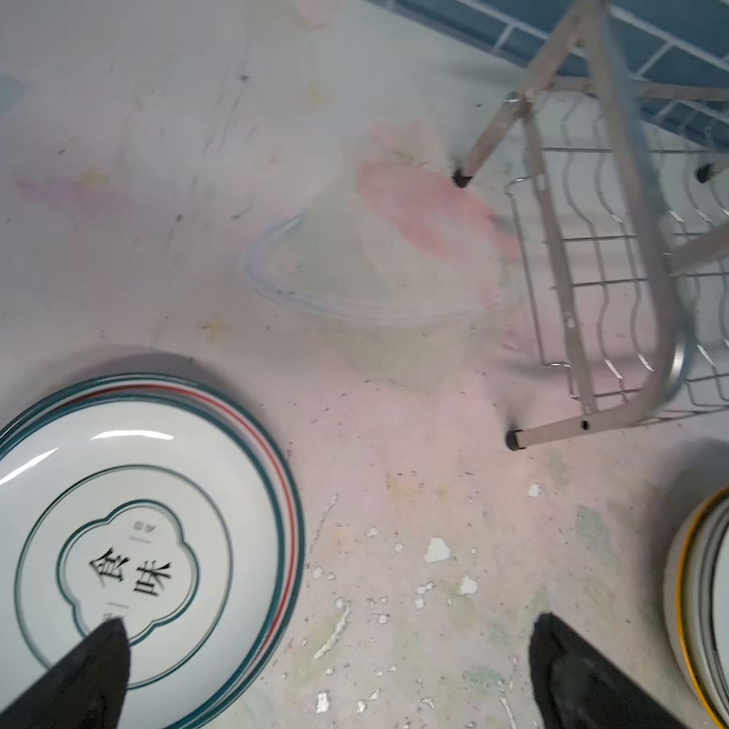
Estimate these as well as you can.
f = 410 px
(1) Would you say the white plate at (60, 494) is less than 5.3 inches from the gripper's fingertips?
Solution: no
